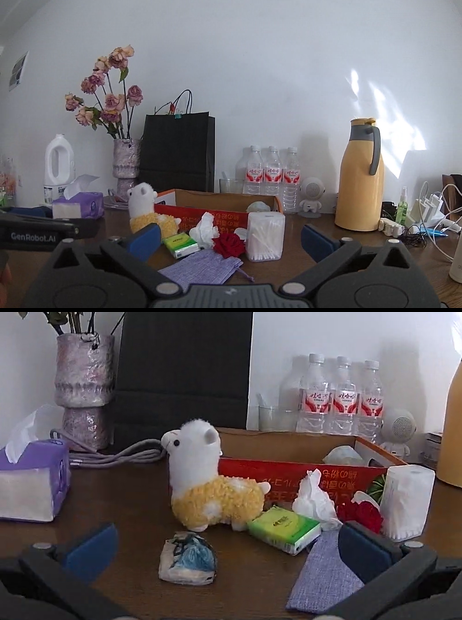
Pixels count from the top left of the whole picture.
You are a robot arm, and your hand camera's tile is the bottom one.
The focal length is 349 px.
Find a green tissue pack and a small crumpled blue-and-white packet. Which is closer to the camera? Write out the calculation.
Green tissue pack: at (284, 528), depth ≈ 34.6 cm
Small crumpled blue-and-white packet: at (188, 557), depth ≈ 28.3 cm
Compare the depths: 28.3 < 34.6
Answer: small crumpled blue-and-white packet
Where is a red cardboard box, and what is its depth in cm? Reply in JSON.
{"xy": [276, 473], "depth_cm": 39.5}
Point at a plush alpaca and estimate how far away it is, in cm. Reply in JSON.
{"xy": [206, 485], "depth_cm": 36.4}
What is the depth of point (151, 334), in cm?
62.1
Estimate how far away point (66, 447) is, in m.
0.434
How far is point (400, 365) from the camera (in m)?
0.729
